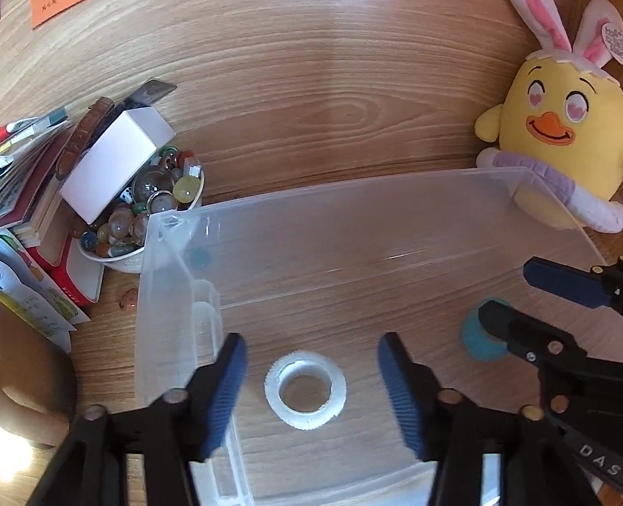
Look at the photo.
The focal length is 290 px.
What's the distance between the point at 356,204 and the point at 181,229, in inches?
3.7 inches

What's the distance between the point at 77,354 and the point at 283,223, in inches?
7.4 inches

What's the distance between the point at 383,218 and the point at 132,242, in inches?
6.2 inches

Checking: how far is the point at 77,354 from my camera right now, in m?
0.162 meters

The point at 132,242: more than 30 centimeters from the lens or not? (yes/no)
no

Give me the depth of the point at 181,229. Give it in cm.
14.2 centimeters

